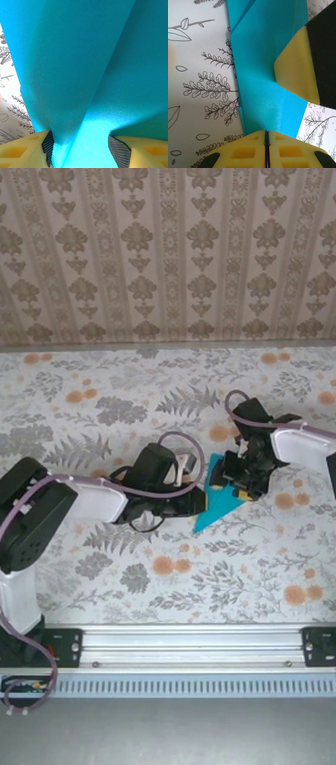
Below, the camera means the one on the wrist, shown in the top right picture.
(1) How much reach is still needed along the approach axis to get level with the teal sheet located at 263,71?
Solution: 24 mm
